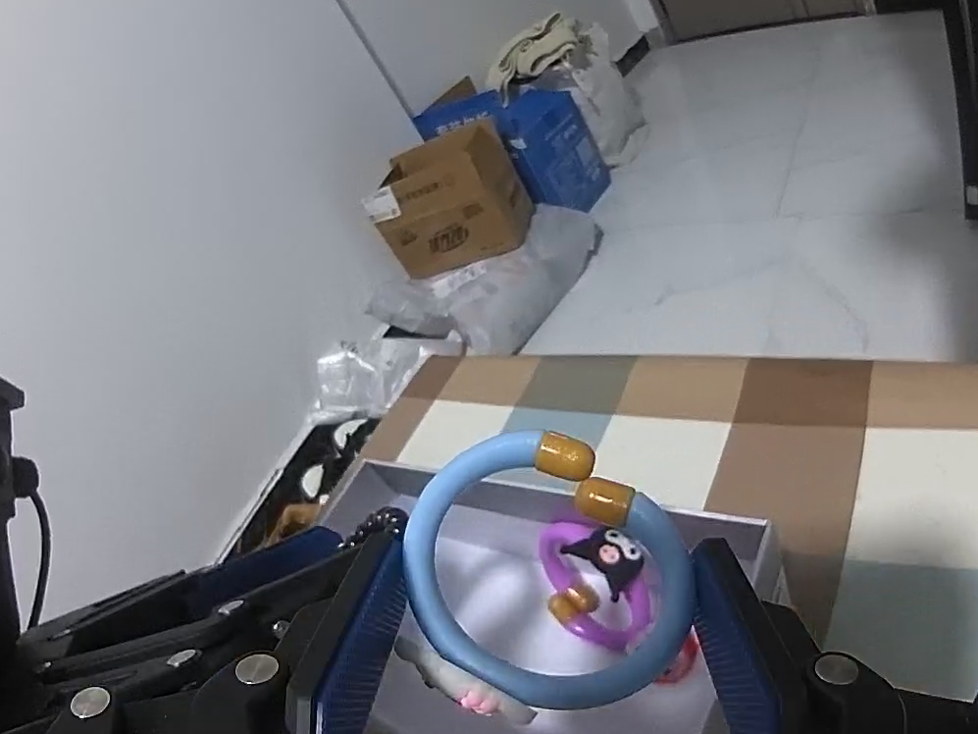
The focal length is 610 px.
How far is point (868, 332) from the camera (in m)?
0.80
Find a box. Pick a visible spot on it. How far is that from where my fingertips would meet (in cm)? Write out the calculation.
Where the fingertips would meet: at (554, 558), depth ≈ 12.9 cm
Box: at (448, 203), depth ≈ 109.3 cm
Ahead = object depth - fingertip depth = 109.3 - 12.9 = 96.4 cm
Right of the fingertips ≈ -19.1 cm
Down from the fingertips ≈ -39.0 cm
Straight-line distance = √(ahead² + right² + down²) = √(96.4² + (-19.1)² + (-39.0)²) = 105.7 cm
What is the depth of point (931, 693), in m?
0.15
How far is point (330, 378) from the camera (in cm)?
110.4
